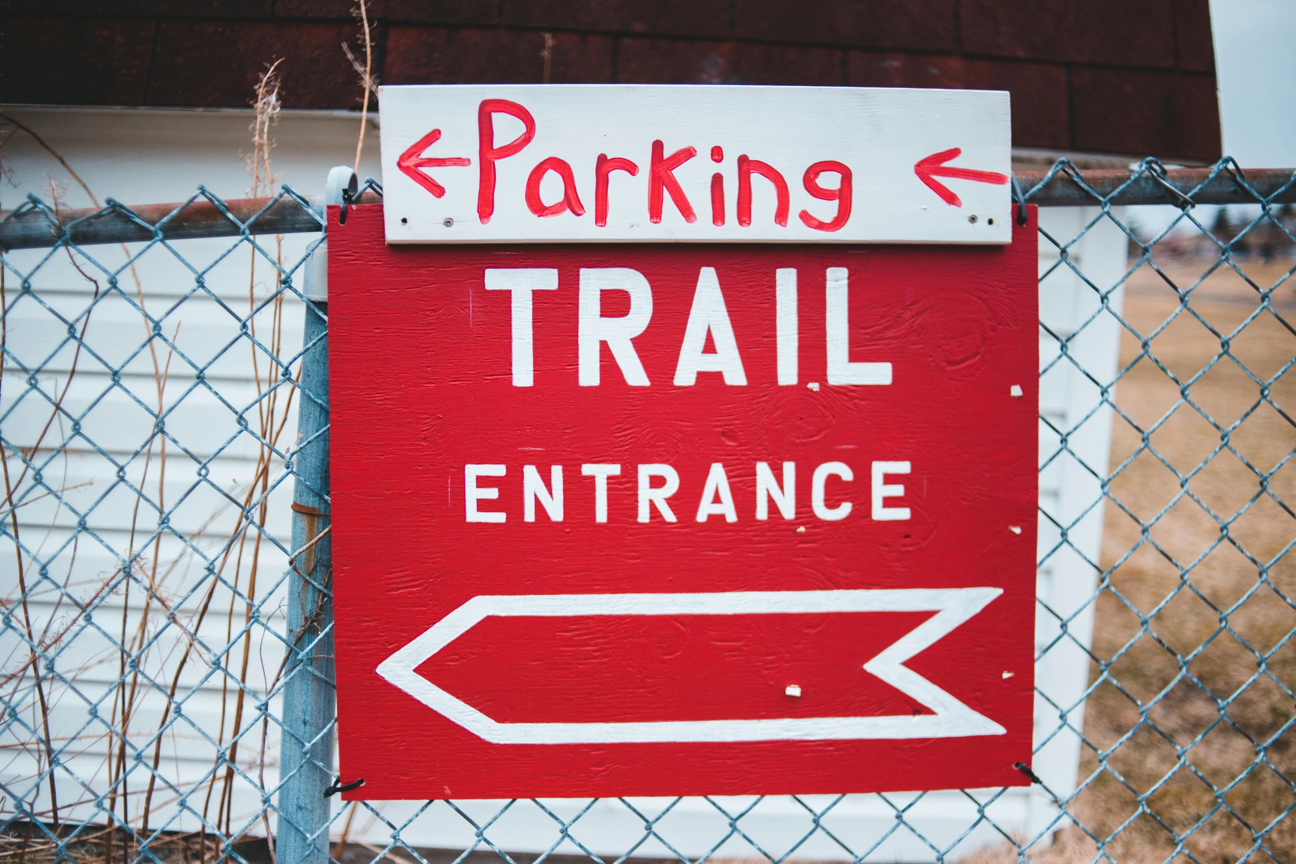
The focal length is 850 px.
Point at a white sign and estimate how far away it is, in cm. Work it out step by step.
Location: (696, 162)
Endpoints: (385, 162), (1007, 167)
Size in the image = sqrt((1007 - 385)**2 + (167 - 162)**2) = 622 px
Physical size ~ 54.0 cm
Depth = focal length * physical size / size in the image = 850 * 54.0 / 622 = 73.8 cm
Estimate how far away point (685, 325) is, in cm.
75.7
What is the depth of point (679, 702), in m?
0.767
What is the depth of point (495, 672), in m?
0.761
